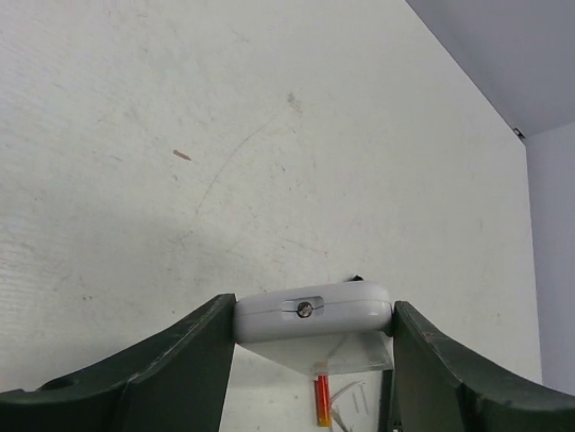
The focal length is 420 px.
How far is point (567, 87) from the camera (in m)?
0.736
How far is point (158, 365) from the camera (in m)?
0.086
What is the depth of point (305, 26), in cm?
39.1
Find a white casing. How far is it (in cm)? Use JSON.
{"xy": [348, 308], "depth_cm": 13.2}
